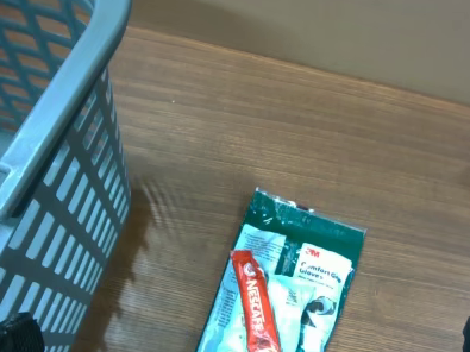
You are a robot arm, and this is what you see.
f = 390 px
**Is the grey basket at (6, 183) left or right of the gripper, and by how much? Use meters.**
Something like 0.105 m left.

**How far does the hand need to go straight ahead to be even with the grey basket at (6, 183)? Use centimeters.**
7.3 cm or so.

